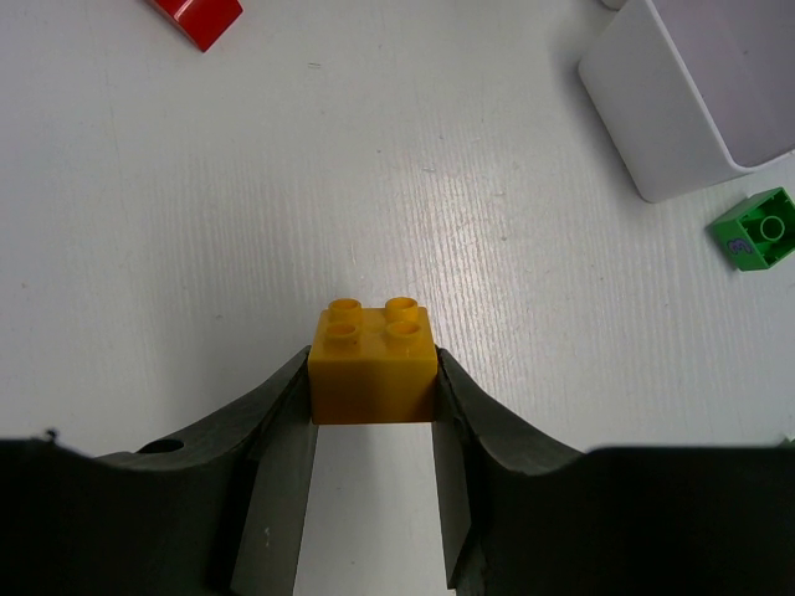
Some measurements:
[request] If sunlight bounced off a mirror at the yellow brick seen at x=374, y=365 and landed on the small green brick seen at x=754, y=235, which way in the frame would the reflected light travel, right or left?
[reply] Right
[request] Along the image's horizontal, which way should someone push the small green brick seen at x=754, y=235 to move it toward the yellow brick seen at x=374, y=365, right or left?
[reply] Left
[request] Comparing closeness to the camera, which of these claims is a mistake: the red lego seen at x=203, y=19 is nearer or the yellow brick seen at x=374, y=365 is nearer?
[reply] The red lego is nearer
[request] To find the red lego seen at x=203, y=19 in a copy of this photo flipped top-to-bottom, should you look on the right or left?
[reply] Left
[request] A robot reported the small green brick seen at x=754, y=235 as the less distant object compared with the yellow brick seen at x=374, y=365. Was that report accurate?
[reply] No
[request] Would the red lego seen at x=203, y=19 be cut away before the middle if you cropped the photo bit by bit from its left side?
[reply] Yes
